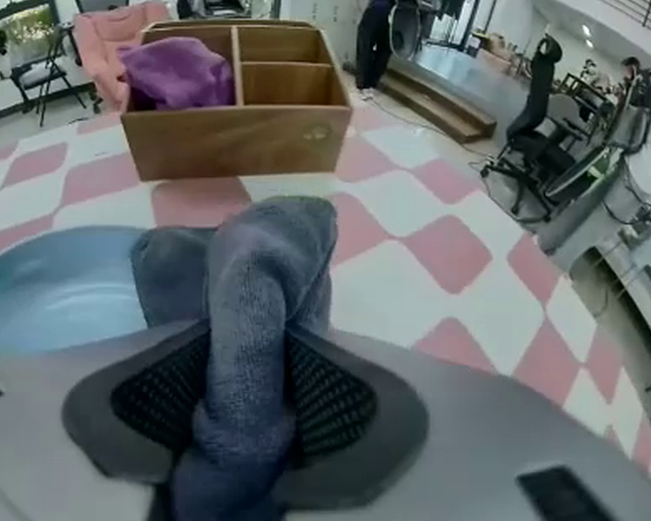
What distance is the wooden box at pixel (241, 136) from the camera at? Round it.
about 18 cm
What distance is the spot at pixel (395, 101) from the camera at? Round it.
about 237 cm
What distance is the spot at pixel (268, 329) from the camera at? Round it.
about 10 cm
